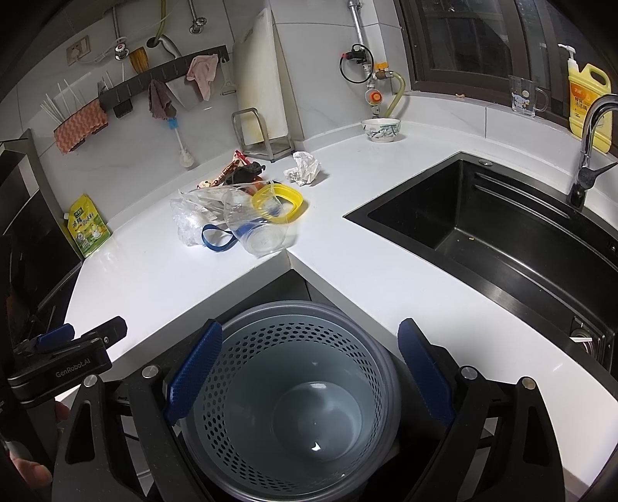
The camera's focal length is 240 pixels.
the black sink at x=498, y=228 z distance from camera:
44.0 centimeters.
depth reading for the crumpled paper ball at x=305, y=168:
42.5 centimeters.
greater camera distance (the surface at x=237, y=267, the surface at x=338, y=423):
The surface at x=338, y=423.
